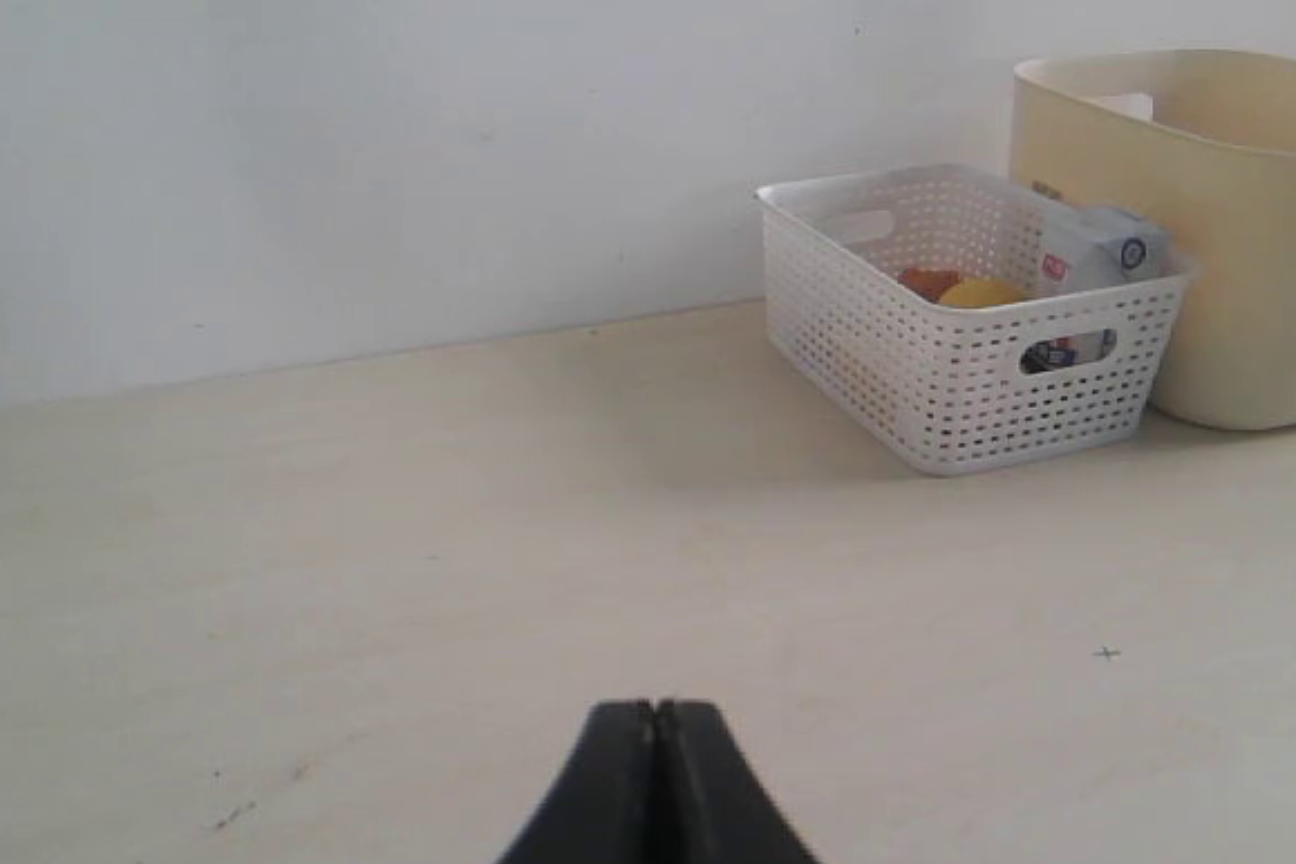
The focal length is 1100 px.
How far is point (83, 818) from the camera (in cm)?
36.9
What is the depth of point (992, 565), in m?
0.478
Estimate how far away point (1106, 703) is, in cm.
40.3
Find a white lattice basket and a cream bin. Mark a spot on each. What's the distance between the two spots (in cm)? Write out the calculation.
White lattice basket: at (968, 316), depth ≈ 48.7 cm
Cream bin: at (1225, 222), depth ≈ 52.1 cm
Gap in the image plane ≈ 13.8 cm
Depth gap = 52.1 - 48.7 = 3.4 cm
Straight-line distance = √(gap in the image plane² + depth gap²) = √(13.8² + 3.4²) = 14.2 cm
